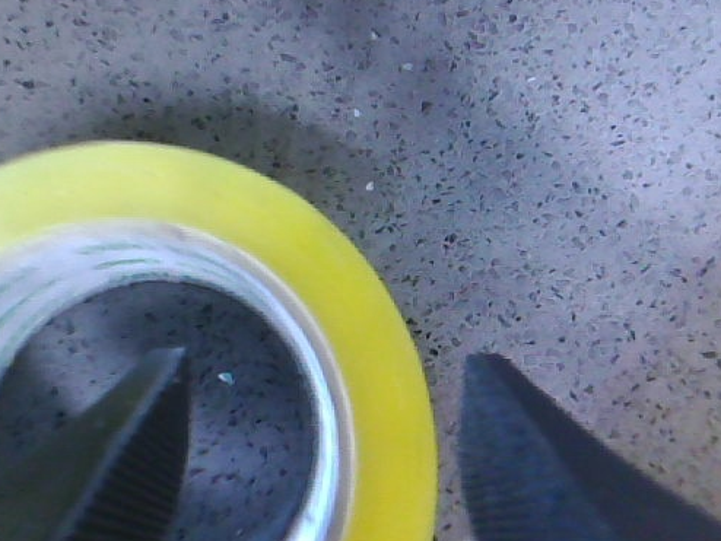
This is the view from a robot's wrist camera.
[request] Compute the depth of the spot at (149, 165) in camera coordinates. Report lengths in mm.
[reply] The spot at (149, 165) sits about 126 mm away.
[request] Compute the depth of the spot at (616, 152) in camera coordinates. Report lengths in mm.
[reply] The spot at (616, 152) sits about 205 mm away.
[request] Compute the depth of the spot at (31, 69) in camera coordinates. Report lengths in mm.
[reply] The spot at (31, 69) sits about 175 mm away.
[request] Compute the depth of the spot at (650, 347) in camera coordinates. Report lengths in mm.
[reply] The spot at (650, 347) sits about 202 mm away.
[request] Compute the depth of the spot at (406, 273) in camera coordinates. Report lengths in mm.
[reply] The spot at (406, 273) sits about 190 mm away.
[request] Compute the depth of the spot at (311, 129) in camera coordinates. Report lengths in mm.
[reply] The spot at (311, 129) sits about 188 mm away.
